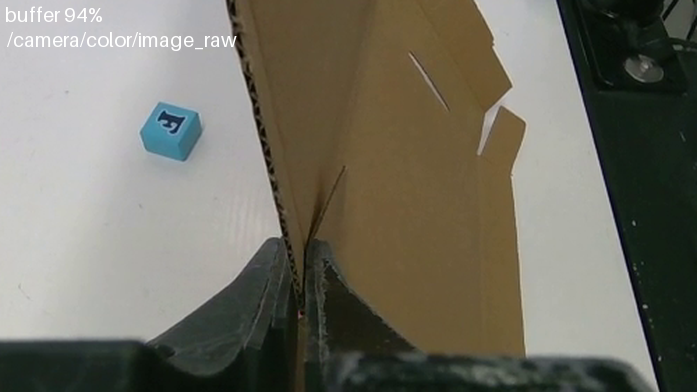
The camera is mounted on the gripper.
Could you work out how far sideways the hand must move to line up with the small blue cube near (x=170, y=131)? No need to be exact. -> 0.09 metres left.
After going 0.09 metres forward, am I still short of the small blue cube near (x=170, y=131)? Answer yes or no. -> Yes.
